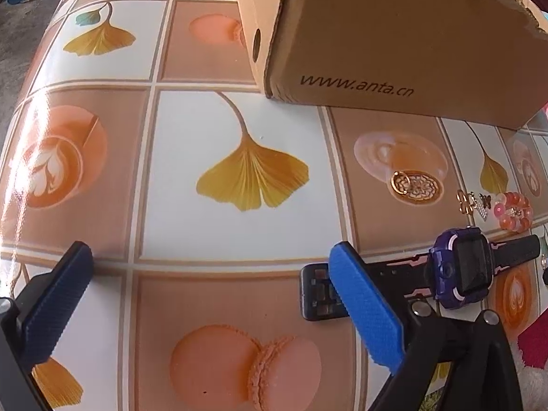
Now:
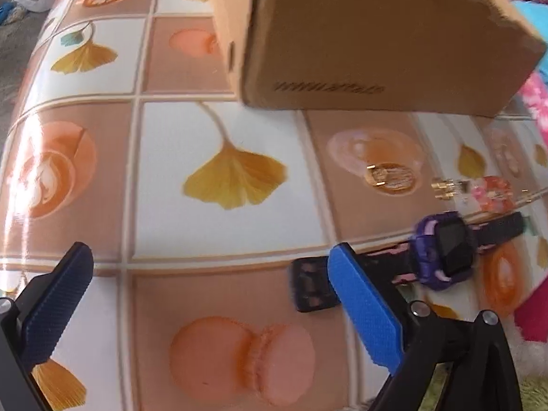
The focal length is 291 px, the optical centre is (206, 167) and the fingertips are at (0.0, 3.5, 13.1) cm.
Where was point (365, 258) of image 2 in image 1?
[382, 267]
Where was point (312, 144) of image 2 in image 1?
[336, 144]
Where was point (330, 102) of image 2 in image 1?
[357, 101]
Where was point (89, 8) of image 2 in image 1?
out of view
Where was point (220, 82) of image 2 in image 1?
[242, 71]
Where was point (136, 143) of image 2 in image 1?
[150, 135]
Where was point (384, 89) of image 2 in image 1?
[413, 91]
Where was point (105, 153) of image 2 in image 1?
[115, 143]
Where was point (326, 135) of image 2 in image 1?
[351, 136]
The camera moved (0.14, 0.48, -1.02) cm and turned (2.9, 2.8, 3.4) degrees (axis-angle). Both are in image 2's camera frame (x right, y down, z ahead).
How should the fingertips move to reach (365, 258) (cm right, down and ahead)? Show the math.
Same point in image 1: (382, 267)
Lens distortion: too large to triangulate
Estimated depth ≈ 9.0 cm
Right of the camera ≈ 5.7 cm
Down from the camera ≈ 3.3 cm
Offset = (right, down, depth) − fingertips = (5.7, 3.3, 9.0) − (0.0, 3.5, 13.1) = (5.7, -0.2, -4.1) cm
Between the fingers? no
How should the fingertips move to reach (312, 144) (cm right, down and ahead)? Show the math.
Same point in image 1: (336, 144)
Lens distortion: small
Corrected for the turn = (336, 144) rotated by (-2.9, -2.8, -3.4) degrees = (318, 152)
Parallax in y = 152 − 144 = 8 px, too small to triangulate
Estimated depth ≈ 15.9 cm
Right of the camera ≈ 6.1 cm
Down from the camera ≈ -1.3 cm
Offset = (right, down, depth) − fingertips = (6.1, -1.3, 15.9) − (0.0, 3.5, 13.1) = (6.1, -4.8, 2.8) cm
Between the fingers? no
